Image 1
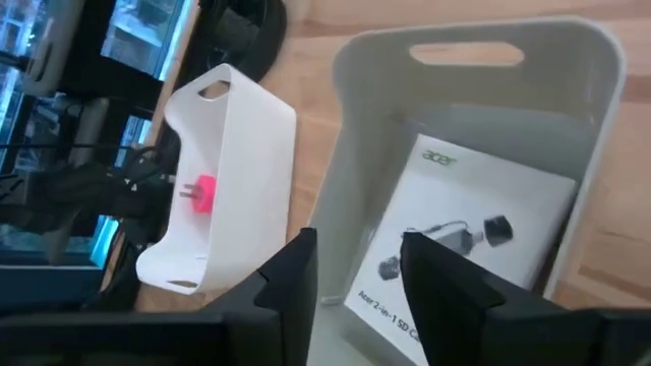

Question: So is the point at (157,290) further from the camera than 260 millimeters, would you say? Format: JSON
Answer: {"answer": true}

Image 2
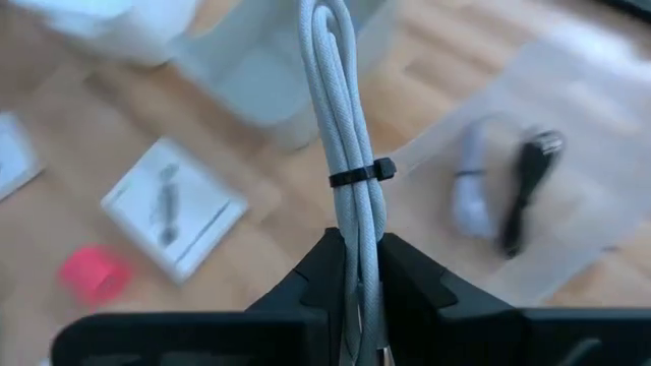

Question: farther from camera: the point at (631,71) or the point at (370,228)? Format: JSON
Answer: {"answer": "point at (631,71)"}

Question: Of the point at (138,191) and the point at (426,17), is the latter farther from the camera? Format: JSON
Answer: {"answer": true}

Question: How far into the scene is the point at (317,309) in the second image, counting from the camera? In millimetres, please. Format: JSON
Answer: {"answer_mm": 59}

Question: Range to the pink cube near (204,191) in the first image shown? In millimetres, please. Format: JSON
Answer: {"answer_mm": 350}

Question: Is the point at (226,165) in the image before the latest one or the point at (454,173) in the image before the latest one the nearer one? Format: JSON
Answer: {"answer": "point at (454,173) in the image before the latest one"}

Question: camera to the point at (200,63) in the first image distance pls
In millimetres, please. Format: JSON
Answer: {"answer_mm": 492}

